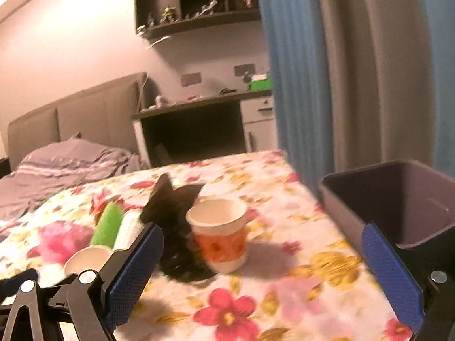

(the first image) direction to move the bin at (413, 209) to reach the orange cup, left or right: left
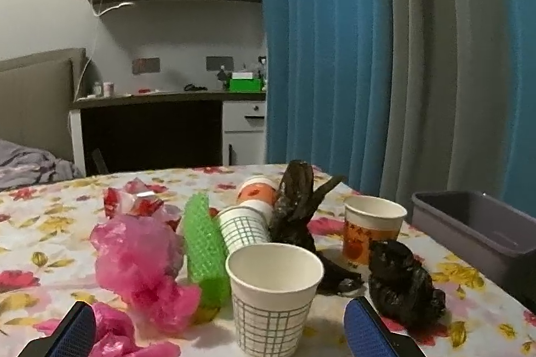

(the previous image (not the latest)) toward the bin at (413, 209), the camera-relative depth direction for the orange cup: farther
